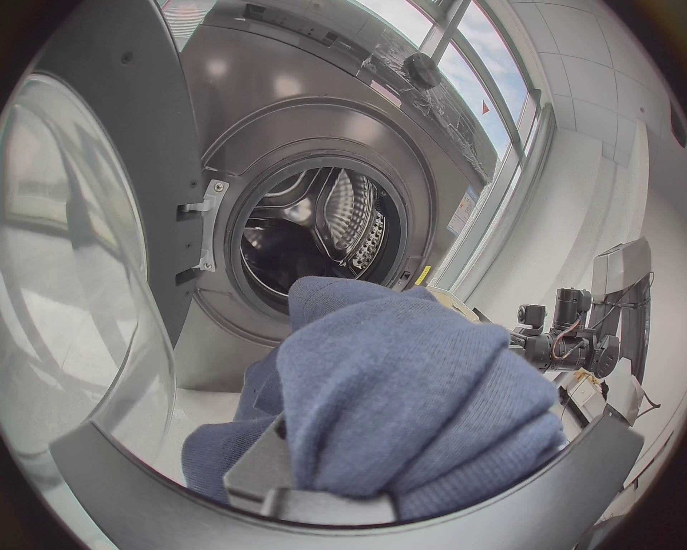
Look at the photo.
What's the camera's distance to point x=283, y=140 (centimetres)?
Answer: The camera is 19.1 cm from point x=283, y=140.
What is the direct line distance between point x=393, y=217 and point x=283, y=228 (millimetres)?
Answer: Estimated: 336 mm.
